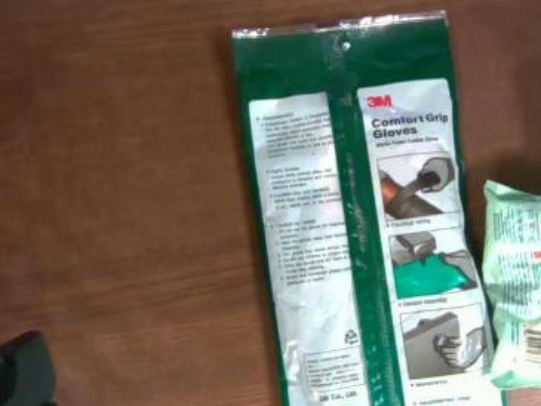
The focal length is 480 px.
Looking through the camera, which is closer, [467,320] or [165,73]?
[467,320]

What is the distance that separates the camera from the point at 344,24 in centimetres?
30.9

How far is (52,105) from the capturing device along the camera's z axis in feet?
1.048

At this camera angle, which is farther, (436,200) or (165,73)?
(165,73)

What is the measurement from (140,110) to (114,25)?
0.061 m

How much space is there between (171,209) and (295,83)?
0.113 metres

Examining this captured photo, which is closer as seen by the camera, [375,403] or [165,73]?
[375,403]

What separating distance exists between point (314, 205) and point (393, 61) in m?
0.106

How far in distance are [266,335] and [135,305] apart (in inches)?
3.30

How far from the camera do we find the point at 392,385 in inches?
11.21

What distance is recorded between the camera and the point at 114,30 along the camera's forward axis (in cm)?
32.2

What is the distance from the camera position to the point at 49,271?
31.1 cm

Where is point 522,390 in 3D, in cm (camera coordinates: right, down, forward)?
(16.0, 11.9, 29.8)

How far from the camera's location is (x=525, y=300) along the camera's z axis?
27.6 centimetres

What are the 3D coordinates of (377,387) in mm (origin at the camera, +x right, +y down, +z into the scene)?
(64, 109, 285)

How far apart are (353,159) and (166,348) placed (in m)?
0.166

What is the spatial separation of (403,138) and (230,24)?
0.138m

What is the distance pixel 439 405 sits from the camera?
0.926 ft

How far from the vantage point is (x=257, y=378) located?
0.303 m

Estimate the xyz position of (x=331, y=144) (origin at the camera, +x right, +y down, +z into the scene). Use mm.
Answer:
(38, -37, 298)

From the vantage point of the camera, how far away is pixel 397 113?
0.974 ft
